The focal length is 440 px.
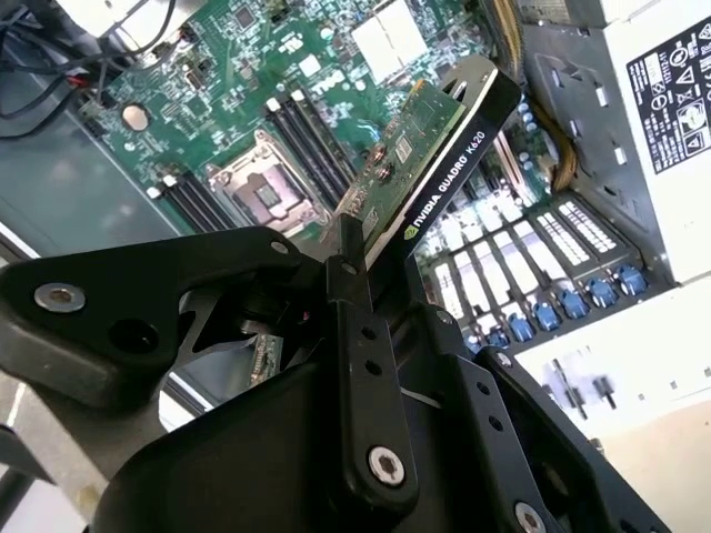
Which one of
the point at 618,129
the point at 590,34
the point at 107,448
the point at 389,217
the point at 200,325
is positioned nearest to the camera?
the point at 107,448

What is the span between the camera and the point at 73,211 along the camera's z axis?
31.3 centimetres

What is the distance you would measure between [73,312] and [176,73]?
0.337 meters

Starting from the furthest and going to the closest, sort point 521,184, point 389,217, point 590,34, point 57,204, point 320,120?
1. point 521,184
2. point 320,120
3. point 57,204
4. point 590,34
5. point 389,217

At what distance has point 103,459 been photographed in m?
0.060

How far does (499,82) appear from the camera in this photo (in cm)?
12.6

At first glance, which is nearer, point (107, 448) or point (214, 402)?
point (107, 448)

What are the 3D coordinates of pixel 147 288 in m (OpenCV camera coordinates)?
(-0.037, 0.004, 0.077)

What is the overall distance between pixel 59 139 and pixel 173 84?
9.6cm

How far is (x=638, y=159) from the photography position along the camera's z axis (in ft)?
0.775

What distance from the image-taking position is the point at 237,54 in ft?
1.113

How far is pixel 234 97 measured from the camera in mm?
355

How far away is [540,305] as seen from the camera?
0.321m

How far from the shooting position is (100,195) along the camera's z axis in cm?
34.6

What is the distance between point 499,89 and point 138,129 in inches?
13.13

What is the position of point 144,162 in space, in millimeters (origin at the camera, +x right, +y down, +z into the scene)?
(-184, -90, 384)

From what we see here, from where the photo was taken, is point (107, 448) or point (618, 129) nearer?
point (107, 448)

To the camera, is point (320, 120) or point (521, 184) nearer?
point (320, 120)

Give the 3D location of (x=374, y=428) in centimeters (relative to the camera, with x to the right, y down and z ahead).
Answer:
(0.3, 2.6, 7.0)

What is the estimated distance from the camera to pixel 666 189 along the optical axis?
241mm

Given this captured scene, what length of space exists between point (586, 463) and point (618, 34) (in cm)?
20.4

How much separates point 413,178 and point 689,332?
54.2cm

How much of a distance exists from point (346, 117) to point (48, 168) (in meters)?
0.224
